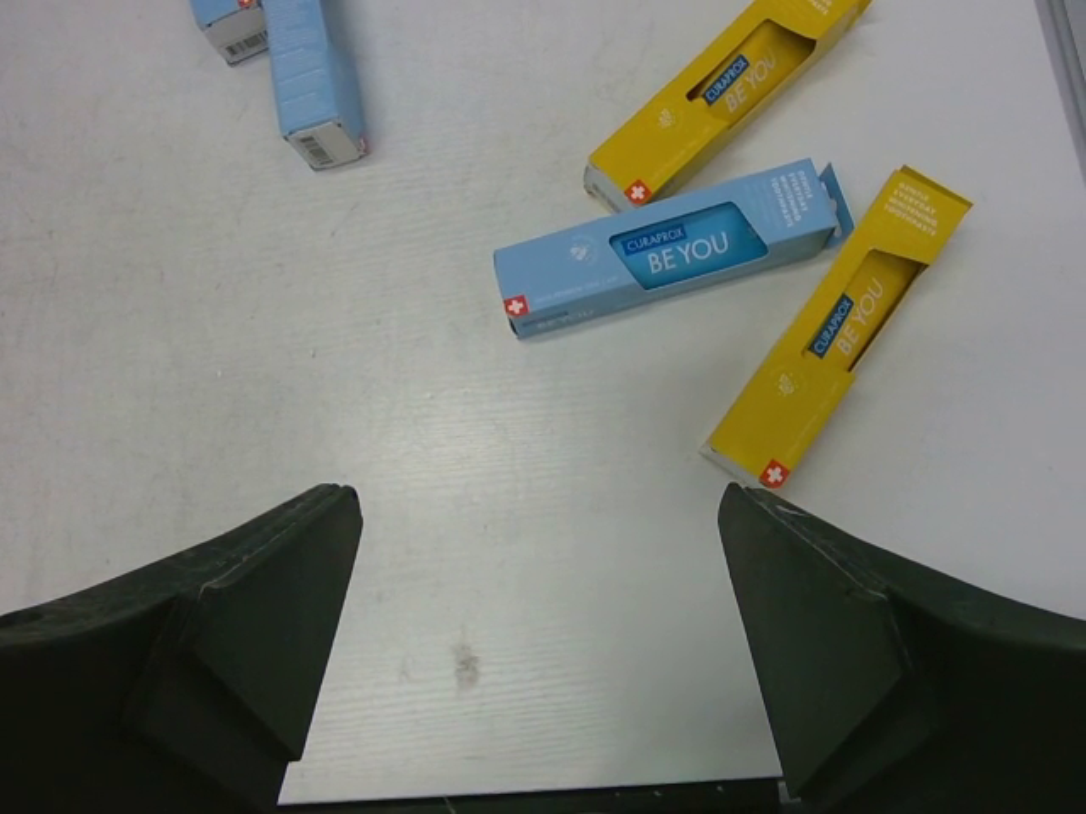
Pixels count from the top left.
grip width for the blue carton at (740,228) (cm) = 4.4
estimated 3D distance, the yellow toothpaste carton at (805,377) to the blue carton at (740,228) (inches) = 3.1
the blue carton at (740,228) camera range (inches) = 12.5
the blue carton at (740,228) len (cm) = 17.0
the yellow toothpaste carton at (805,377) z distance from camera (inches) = 11.4
